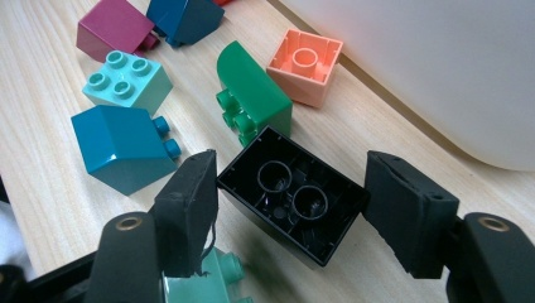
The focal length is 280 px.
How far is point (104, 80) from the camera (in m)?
0.14
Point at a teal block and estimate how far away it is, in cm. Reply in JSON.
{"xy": [129, 83], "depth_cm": 13.8}
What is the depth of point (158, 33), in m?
0.18
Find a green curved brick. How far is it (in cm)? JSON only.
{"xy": [255, 104], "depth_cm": 12.0}
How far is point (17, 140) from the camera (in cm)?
15.3
